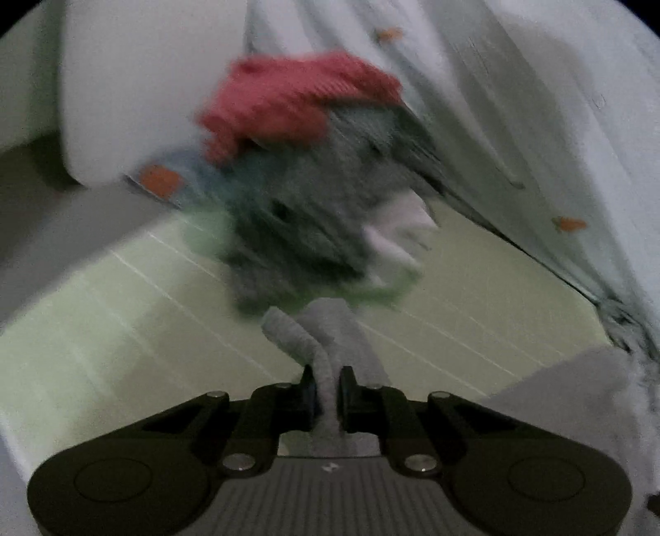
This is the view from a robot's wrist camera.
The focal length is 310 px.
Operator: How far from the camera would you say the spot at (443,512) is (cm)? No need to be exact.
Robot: 4 centimeters
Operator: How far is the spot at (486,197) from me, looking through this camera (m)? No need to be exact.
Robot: 0.51 meters
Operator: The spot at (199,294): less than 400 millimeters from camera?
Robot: yes
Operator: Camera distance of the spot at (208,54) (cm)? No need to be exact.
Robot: 39 centimeters
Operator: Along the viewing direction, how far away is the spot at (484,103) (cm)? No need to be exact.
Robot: 40 centimeters
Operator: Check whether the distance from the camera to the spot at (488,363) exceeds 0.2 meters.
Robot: yes
